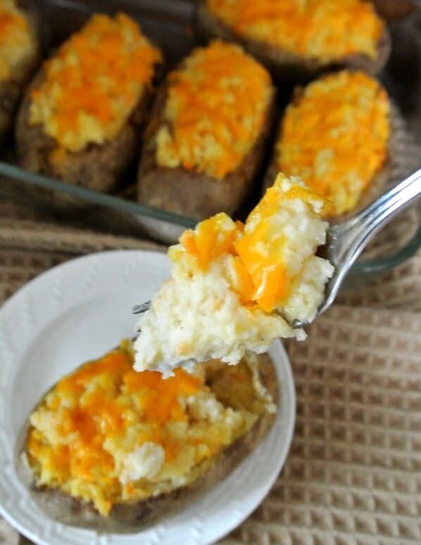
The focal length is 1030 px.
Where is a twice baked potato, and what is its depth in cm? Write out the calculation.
Position in the image: (143, 436)
Edges: (24, 474), (276, 394)
Size in the image = sqrt((276 - 24)**2 + (474 - 394)**2) = 264 px
True size ~ 10.5 cm
Depth = focal length * true size / size in the image = 1030 * 10.5 / 264 = 41.0 cm
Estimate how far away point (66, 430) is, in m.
0.405
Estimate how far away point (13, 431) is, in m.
0.432
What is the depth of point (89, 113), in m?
0.464
